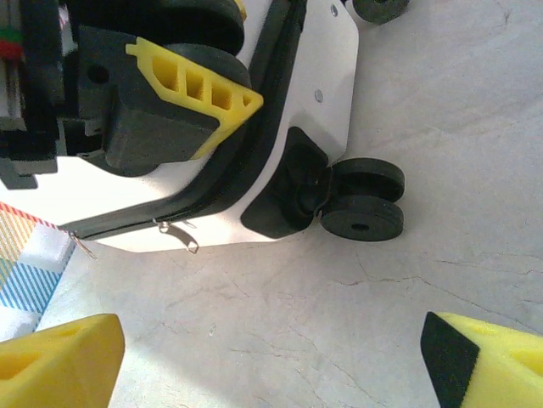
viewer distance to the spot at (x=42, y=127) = 10.6cm
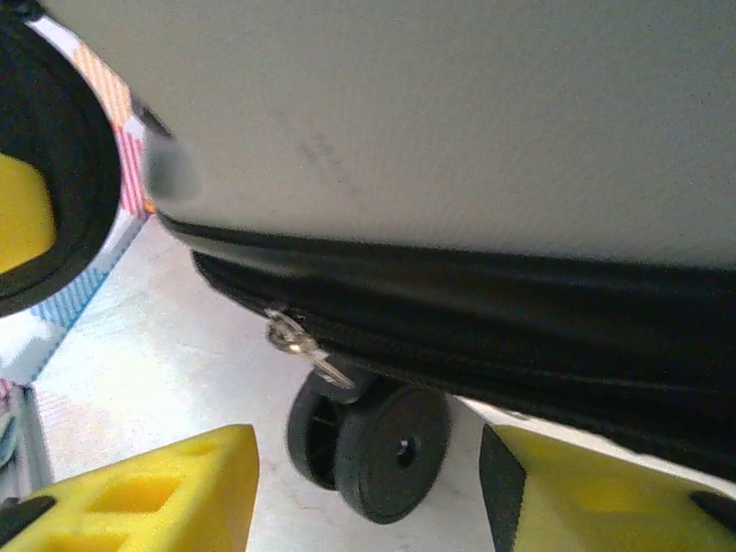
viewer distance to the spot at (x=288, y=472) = 24.2cm
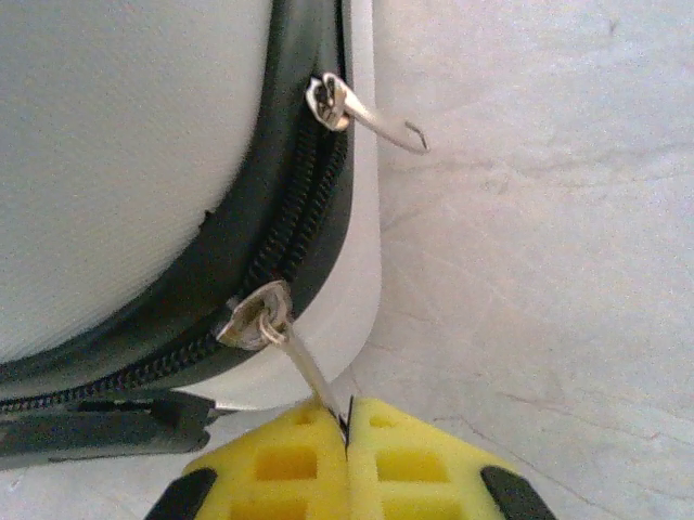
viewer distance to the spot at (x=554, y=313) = 16.5cm
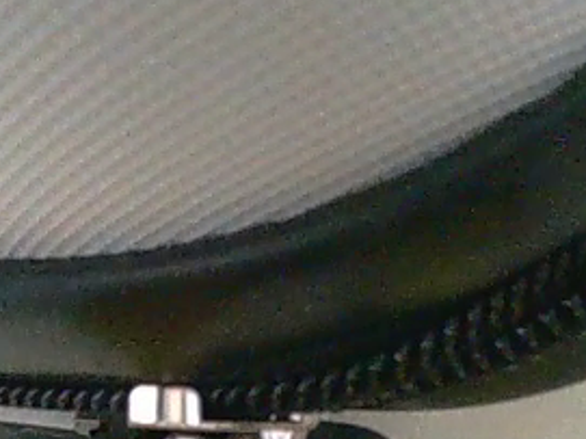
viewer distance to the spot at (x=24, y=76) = 4.9cm
